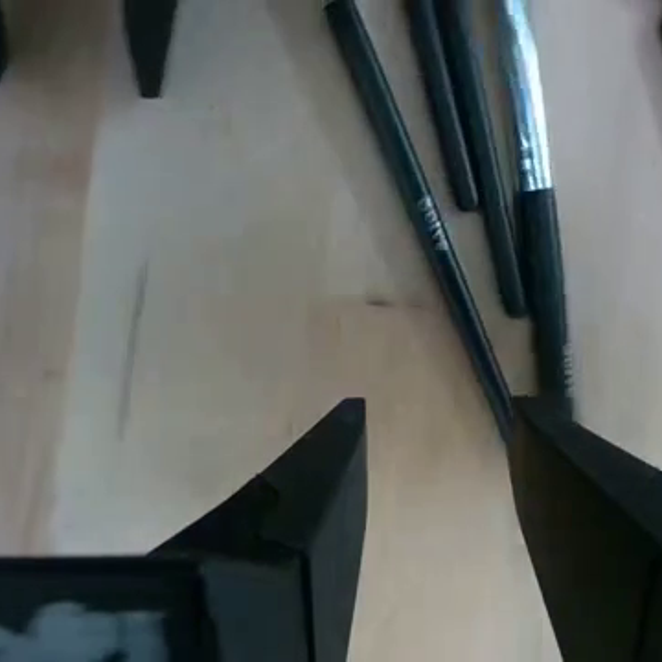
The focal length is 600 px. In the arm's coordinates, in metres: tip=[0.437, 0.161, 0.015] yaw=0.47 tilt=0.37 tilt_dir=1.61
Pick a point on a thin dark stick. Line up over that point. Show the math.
Thin dark stick: pixel (348, 28)
Where the gripper would land: (425, 412)
Gap right in the picture: about -0.018 m
Gap up in the picture: about 0.077 m
Picture right, in the arm's axes = (cos(yaw), sin(yaw)) = (cos(0.47), sin(0.47)) = (0.892, 0.453)
Picture up, in the arm's axes = (-sin(yaw), cos(yaw)) = (-0.453, 0.892)
Move = gap right * picture right + gap up * picture up = -0.018 * (0.892, 0.453) + 0.077 * (-0.453, 0.892) = (-0.051, 0.061) m
Goal = tip + move = (0.437, 0.161) + (-0.051, 0.061) = (0.386, 0.222) m
Length of the move = sqrt((-0.051)^2 + 0.061^2) = 0.080 m
Lined up already (within 0.02 m)? 0.080 >= 0.02, so no
